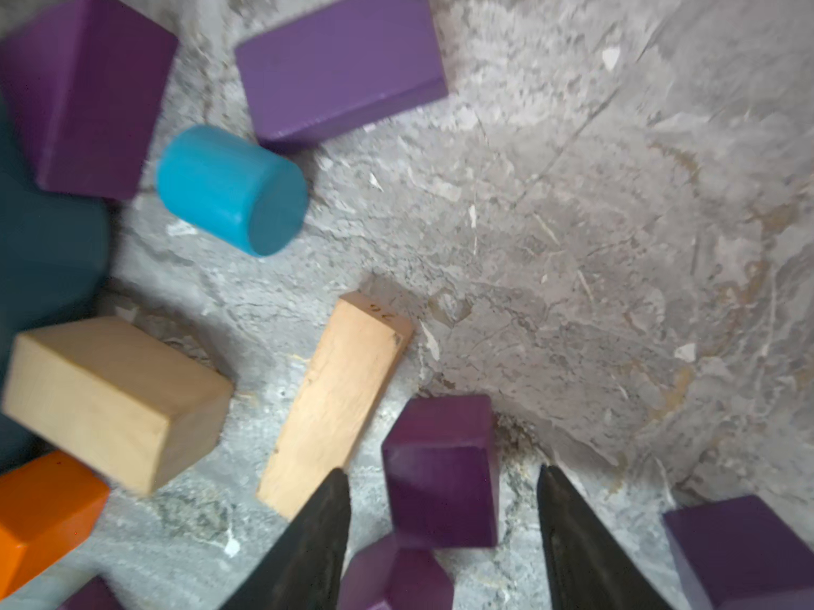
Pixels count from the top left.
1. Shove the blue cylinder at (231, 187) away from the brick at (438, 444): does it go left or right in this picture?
Left.
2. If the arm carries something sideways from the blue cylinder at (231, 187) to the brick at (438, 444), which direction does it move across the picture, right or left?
Right.
